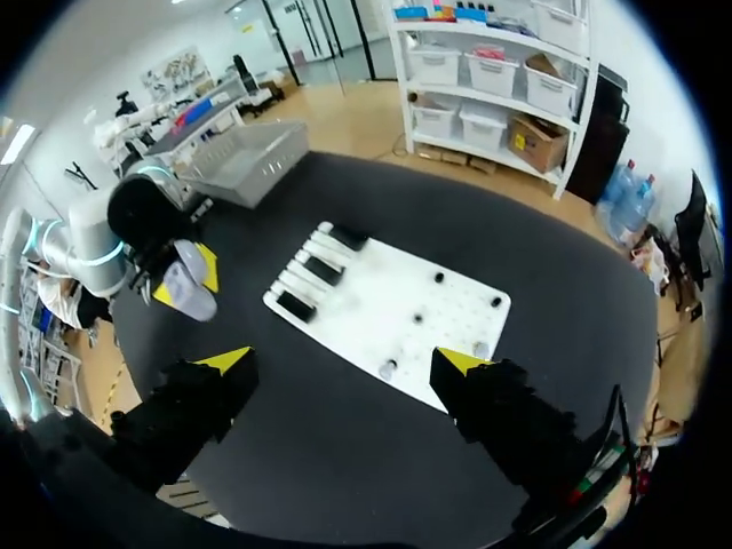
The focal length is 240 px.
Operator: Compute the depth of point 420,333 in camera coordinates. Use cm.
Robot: 26.1 cm
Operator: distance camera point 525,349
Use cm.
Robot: 22.1 cm
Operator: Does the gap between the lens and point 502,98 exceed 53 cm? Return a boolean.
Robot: true
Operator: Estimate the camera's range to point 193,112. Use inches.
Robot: 55.5 in
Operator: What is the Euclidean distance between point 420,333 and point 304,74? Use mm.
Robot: 4650 mm
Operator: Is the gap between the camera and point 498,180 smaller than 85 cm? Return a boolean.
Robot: false
